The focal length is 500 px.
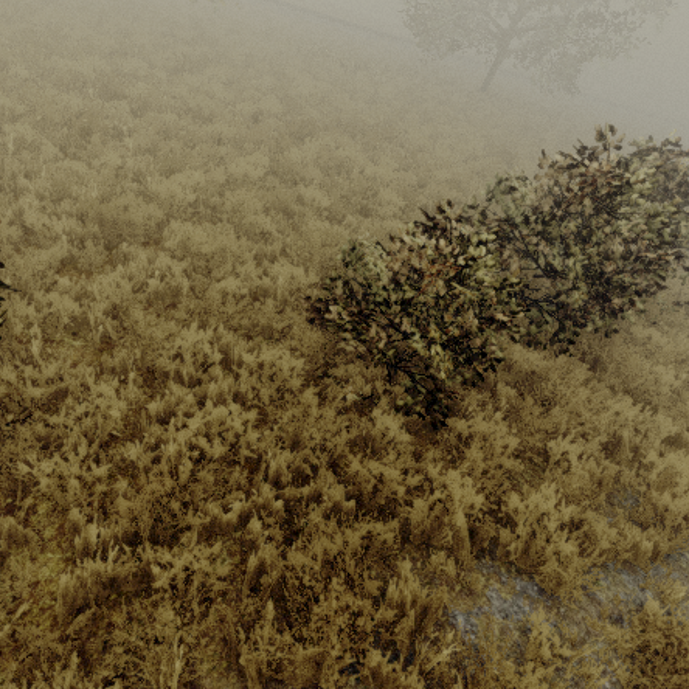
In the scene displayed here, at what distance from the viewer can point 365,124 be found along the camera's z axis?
14.0m

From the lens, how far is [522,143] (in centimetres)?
1969

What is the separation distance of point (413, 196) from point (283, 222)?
3514mm

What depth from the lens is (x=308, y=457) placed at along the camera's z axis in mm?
4478

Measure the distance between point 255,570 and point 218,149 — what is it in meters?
8.18

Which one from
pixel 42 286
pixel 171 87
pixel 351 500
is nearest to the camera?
pixel 351 500

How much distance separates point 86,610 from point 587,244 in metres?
6.42

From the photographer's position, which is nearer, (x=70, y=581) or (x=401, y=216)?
(x=70, y=581)

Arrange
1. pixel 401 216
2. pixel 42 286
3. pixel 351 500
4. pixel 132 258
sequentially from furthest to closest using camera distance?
pixel 401 216
pixel 132 258
pixel 42 286
pixel 351 500

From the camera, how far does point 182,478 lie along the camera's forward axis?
147 inches

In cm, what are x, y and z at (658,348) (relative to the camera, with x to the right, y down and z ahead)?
(510, 4, 812)

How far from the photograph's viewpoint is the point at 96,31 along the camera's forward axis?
557 inches

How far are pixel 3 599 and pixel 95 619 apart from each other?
0.59 m

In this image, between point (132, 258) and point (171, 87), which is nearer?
point (132, 258)

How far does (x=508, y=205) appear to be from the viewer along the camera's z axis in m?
7.28

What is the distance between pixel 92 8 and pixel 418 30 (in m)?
17.0

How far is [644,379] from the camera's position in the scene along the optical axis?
7122 mm

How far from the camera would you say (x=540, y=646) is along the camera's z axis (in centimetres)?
388

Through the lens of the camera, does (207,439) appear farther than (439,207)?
No

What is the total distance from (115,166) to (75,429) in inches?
208

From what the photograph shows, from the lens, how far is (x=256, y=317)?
5.94 m

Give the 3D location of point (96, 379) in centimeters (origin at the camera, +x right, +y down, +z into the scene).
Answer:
(-240, 32, 482)

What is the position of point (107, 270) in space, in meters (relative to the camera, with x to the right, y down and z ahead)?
(-2.68, -0.85, 5.56)
